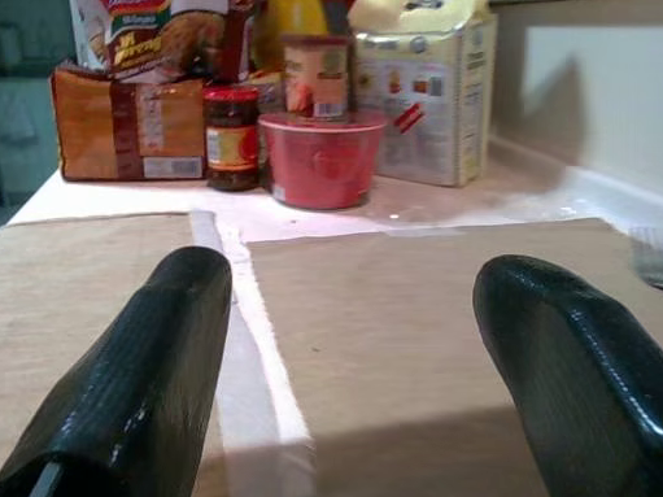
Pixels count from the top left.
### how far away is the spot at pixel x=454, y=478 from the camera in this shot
Approximately 27.4 cm

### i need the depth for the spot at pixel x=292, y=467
Approximately 24.2 cm

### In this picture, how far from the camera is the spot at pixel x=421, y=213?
Approximately 52.8 cm

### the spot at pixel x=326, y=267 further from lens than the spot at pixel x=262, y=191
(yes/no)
No

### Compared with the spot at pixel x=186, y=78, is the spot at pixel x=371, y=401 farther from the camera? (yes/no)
No

